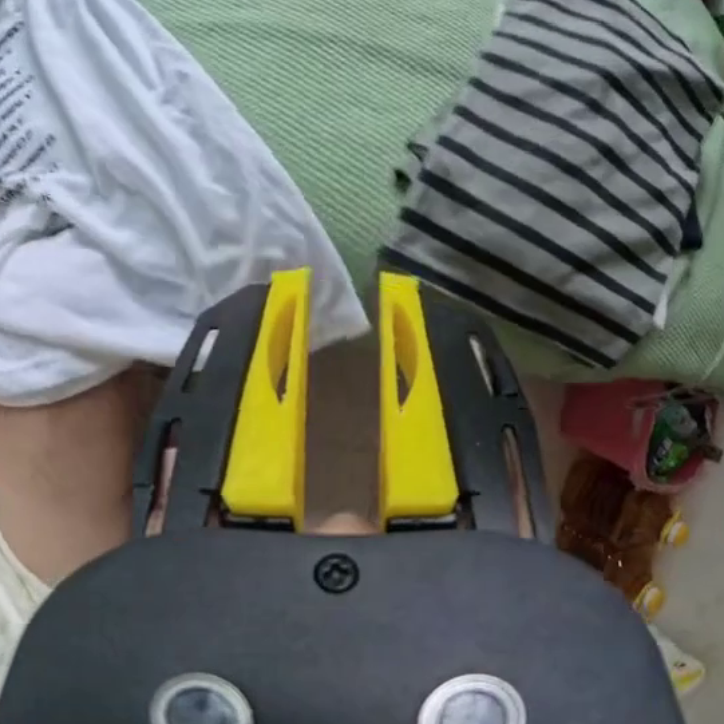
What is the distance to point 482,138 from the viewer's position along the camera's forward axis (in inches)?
9.67

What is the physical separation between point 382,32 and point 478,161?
15.1 cm

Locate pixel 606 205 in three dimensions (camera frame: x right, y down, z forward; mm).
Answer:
(209, -121, 254)

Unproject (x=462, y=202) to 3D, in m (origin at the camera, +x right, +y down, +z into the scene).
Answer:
(0.077, -0.117, 0.255)

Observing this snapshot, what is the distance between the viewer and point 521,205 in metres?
0.253

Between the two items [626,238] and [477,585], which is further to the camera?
[626,238]

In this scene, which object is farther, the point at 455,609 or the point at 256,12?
the point at 256,12

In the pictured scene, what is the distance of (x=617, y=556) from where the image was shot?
675 mm

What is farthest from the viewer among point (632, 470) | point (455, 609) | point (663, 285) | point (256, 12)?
point (632, 470)

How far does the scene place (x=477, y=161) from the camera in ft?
0.814

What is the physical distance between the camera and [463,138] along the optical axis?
0.244m

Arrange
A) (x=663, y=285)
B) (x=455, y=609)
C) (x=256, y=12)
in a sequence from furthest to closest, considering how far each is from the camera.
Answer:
(x=663, y=285) > (x=256, y=12) > (x=455, y=609)

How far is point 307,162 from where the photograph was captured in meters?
0.247

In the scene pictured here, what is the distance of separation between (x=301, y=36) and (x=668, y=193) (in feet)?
1.200

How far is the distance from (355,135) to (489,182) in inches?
4.36

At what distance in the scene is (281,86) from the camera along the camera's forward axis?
237 mm

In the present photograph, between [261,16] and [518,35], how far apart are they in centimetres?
23.4

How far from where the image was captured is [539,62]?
22.4cm

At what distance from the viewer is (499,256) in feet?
0.875

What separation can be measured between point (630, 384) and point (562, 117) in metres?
0.569

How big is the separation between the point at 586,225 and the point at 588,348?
0.371 feet

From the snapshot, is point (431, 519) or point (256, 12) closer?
point (431, 519)

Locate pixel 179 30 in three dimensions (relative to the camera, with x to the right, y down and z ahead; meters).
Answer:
(-0.166, -0.288, 0.218)
